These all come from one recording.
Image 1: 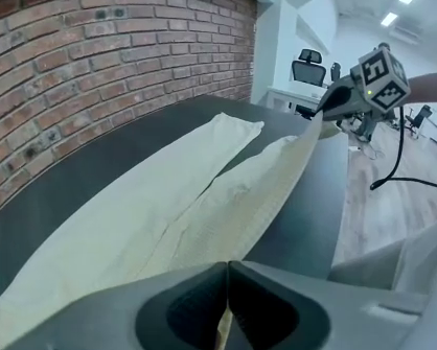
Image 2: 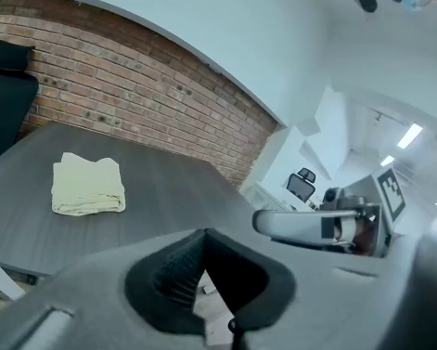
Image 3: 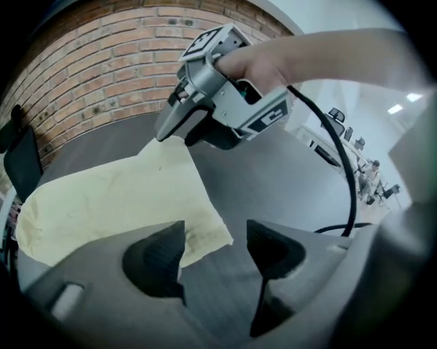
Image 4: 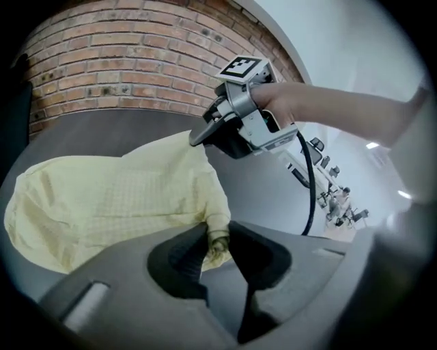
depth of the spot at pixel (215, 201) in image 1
0.300m.
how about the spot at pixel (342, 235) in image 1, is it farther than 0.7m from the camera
Yep.
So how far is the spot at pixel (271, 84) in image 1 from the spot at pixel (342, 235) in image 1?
1.364m.
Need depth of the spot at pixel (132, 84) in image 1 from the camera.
0.575m.
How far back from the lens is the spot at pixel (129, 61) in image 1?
0.518m.
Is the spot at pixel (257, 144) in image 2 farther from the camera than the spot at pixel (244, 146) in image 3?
Yep.
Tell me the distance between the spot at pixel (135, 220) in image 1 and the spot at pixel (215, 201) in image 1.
0.155m.
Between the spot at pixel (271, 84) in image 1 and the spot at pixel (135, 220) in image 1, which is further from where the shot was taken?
The spot at pixel (271, 84) in image 1.
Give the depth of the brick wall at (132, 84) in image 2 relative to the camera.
0.627m.
